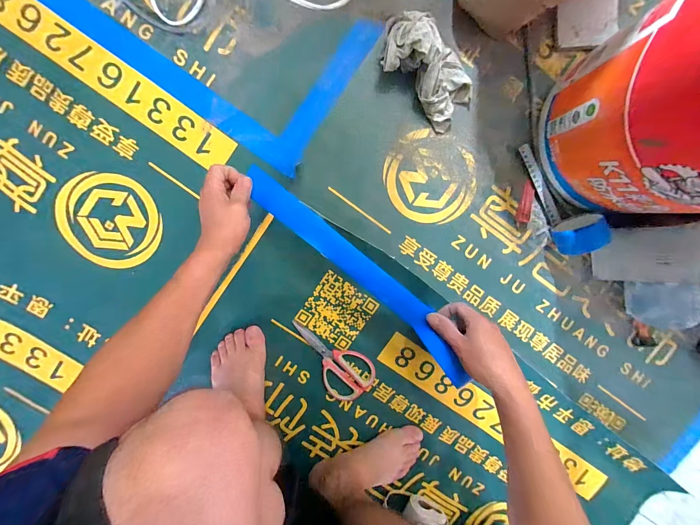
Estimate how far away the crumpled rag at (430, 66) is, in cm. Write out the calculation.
Endpoints: (391, 17), (467, 106)
Actual size ≈ 18.4 cm
Apparent size = sqrt((467 - 391)^2 + (106 - 17)^2) = 117 px
Focal length ≈ 290 px
Depth = focal length * actual size / apparent size = 290 * 18.4 / 117 = 45.6 cm
